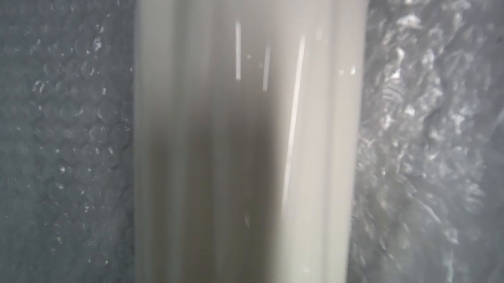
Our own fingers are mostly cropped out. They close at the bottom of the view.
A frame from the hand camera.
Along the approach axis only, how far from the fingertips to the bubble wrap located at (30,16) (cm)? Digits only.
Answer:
6.4
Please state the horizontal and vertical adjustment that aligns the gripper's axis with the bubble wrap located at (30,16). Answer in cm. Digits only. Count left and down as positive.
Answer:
(10.3, -9.3)
